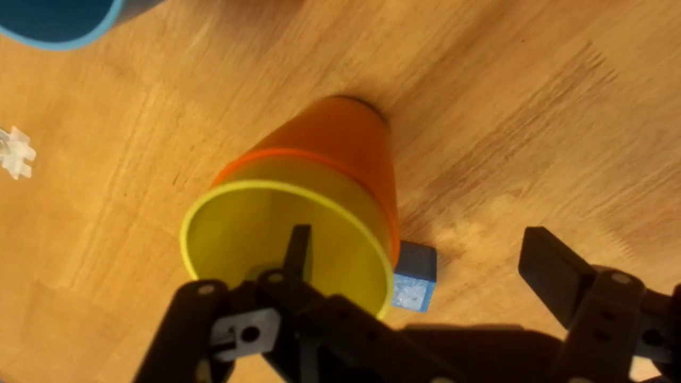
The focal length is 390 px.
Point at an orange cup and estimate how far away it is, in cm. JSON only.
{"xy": [340, 133], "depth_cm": 15.7}
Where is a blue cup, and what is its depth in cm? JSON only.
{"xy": [53, 18], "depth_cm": 13.9}
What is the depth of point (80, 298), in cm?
36.7
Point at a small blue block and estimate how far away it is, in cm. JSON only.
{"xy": [415, 276], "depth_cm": 22.7}
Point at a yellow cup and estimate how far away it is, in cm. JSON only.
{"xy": [240, 229], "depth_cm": 18.1}
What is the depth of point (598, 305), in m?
0.10
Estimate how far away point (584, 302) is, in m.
0.10
